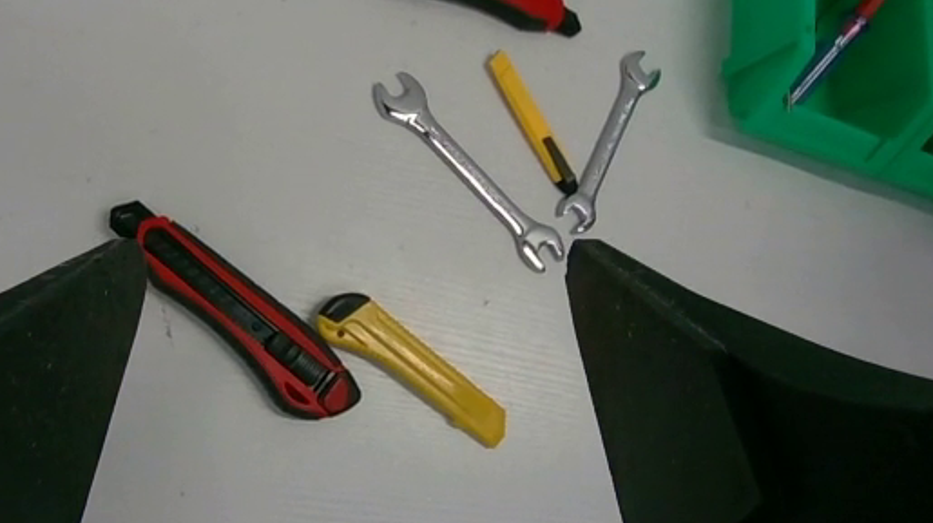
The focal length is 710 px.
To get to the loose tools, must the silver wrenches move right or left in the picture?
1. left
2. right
1.

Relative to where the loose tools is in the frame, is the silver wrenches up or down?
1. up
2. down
1.

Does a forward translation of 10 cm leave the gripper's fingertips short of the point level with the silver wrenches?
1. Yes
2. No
1.

